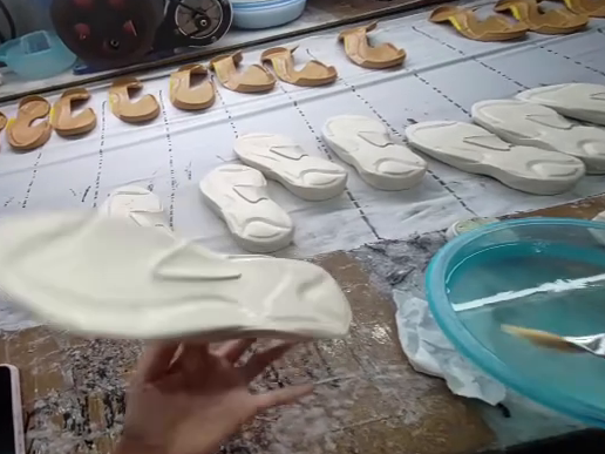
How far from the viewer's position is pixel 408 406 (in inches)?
12.92

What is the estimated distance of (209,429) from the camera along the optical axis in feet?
0.71

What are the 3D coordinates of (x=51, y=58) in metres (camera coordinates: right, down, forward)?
(-0.644, -0.584, 0.897)

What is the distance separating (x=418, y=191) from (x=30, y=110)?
88.0 cm

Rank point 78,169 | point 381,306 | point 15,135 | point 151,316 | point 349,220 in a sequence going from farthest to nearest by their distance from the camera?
point 15,135
point 78,169
point 349,220
point 381,306
point 151,316

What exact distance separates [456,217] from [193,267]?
1.402 ft

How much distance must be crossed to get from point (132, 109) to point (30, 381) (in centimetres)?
72.3

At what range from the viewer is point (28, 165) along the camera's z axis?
64.0 centimetres

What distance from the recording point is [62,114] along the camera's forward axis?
759 millimetres

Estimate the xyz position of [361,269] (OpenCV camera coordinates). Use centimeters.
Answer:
(6.1, 6.2, 43.8)

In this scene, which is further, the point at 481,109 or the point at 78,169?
the point at 481,109

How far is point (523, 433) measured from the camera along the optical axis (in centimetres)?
32.8

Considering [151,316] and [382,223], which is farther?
[382,223]

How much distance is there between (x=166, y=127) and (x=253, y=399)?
0.69 metres

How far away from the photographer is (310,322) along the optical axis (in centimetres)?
23.9

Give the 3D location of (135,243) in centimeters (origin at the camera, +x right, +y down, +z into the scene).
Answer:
(-9.3, 1.2, 19.5)

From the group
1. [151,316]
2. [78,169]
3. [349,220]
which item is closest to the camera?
[151,316]

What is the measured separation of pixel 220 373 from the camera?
246 mm

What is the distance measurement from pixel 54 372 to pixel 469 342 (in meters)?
0.37

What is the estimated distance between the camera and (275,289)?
0.793ft

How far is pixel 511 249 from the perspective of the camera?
0.43m

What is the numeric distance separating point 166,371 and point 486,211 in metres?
0.49

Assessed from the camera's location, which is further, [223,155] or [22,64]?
[22,64]
